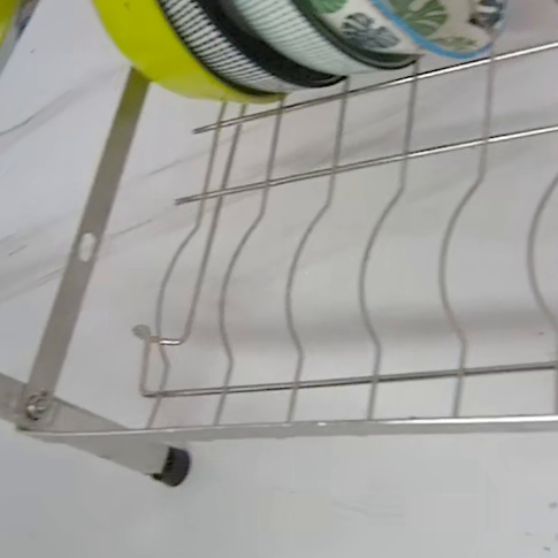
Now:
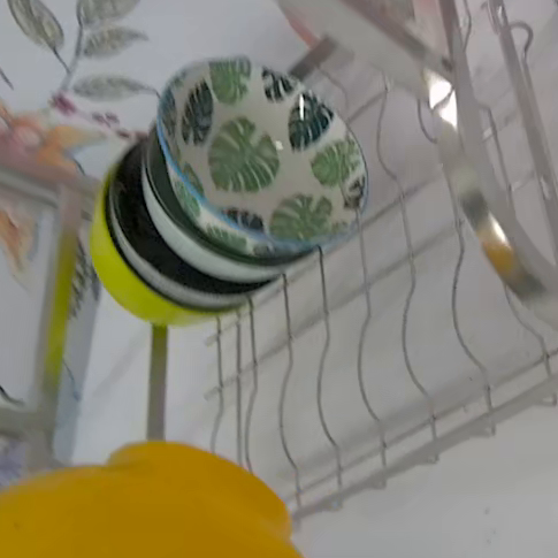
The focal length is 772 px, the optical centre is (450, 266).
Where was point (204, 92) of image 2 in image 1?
out of view
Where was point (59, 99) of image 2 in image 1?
out of view
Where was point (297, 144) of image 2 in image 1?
out of view
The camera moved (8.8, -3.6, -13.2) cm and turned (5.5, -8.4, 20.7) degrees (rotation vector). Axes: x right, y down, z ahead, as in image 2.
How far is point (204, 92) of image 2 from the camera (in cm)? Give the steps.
Match in image 1: out of view, so can't triangulate
Depth: about 44.5 cm
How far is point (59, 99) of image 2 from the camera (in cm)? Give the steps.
Match in image 1: out of view, so can't triangulate
Depth: about 73.2 cm
